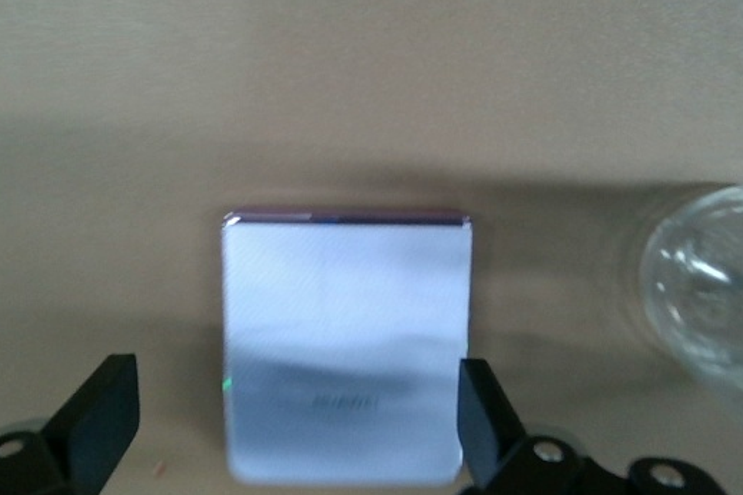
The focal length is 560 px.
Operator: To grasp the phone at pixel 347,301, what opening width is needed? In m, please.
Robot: 0.075 m
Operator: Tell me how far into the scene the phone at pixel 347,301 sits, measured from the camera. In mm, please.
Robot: 171 mm
